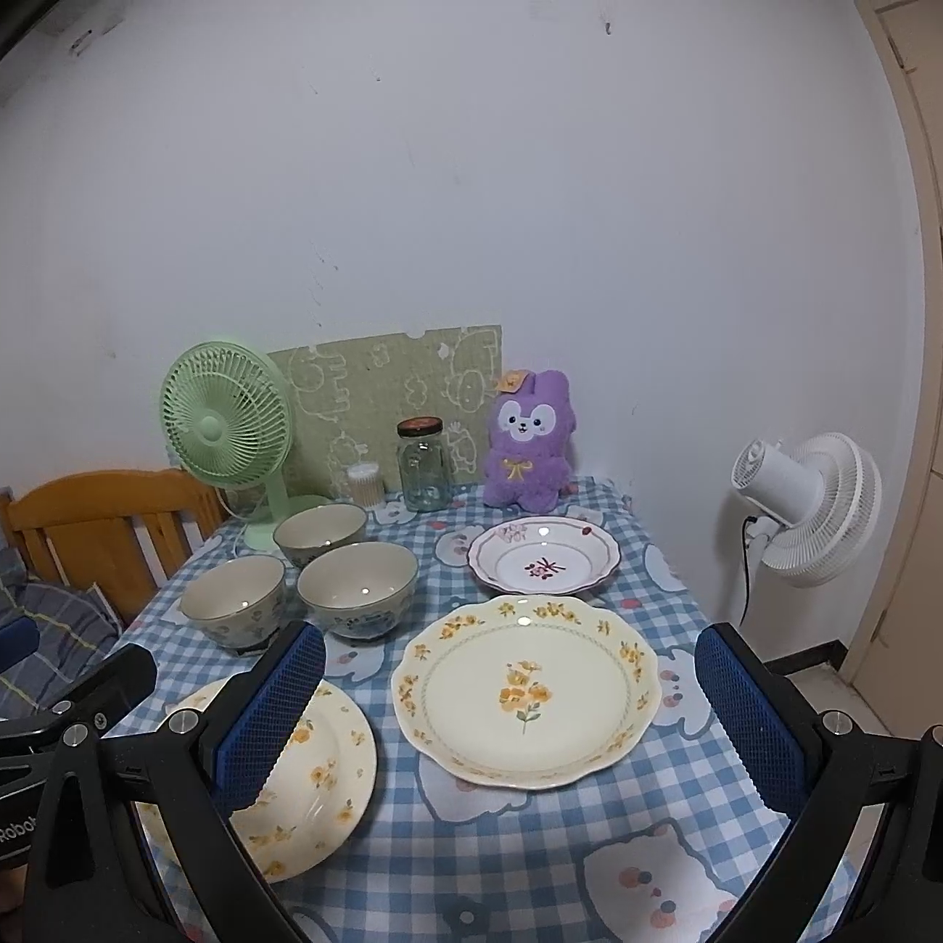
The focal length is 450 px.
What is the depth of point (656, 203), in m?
0.625
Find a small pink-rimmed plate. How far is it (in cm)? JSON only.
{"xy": [530, 555], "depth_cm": 56.0}
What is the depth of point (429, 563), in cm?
56.5
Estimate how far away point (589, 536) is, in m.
0.559
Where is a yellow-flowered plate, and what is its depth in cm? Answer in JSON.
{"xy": [521, 692], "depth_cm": 35.2}
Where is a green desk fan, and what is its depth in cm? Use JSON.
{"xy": [228, 421], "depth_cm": 49.1}
